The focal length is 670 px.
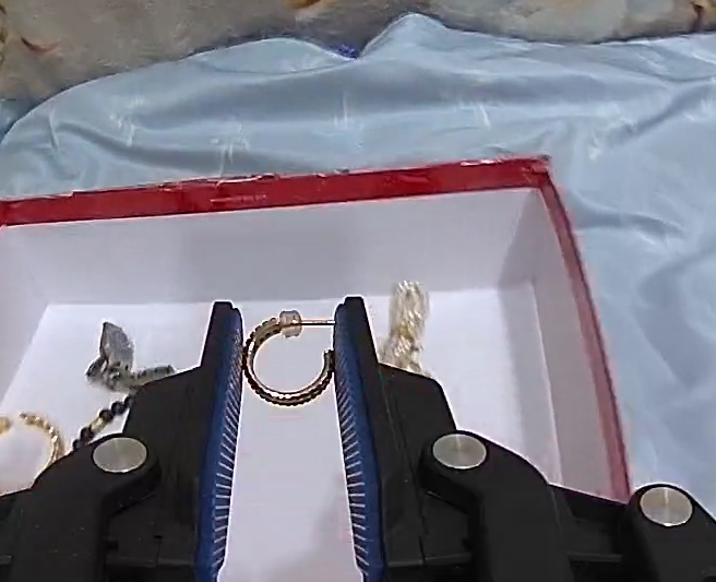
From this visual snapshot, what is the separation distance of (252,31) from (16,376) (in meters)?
0.320

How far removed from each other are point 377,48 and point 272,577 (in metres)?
0.337

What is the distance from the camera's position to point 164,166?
48.9 centimetres

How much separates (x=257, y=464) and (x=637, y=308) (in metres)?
0.221

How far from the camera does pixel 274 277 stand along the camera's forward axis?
39.5 cm

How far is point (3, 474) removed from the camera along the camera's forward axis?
33.4cm

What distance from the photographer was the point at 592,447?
248 millimetres

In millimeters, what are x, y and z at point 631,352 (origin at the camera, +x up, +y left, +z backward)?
(-37, -146, -343)

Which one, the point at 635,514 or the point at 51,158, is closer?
the point at 635,514

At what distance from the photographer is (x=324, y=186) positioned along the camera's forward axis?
0.346 m

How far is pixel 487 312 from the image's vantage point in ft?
1.247

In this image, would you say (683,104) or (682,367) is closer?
(682,367)

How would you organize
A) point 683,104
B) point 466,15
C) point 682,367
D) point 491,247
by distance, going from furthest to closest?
point 466,15
point 683,104
point 491,247
point 682,367

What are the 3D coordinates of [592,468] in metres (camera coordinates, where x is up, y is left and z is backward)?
(-0.072, -0.091, -0.247)

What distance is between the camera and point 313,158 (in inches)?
17.62

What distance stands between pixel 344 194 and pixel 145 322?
0.155 m

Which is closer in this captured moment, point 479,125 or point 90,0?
point 479,125

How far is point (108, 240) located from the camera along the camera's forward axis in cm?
38.3

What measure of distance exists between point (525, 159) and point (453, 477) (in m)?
0.274

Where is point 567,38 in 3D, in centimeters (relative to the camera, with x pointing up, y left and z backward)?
(18.7, -16.5, -47.8)

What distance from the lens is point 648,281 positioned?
37.2cm

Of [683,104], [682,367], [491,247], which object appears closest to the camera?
[682,367]

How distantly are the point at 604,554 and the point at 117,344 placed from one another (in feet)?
1.152
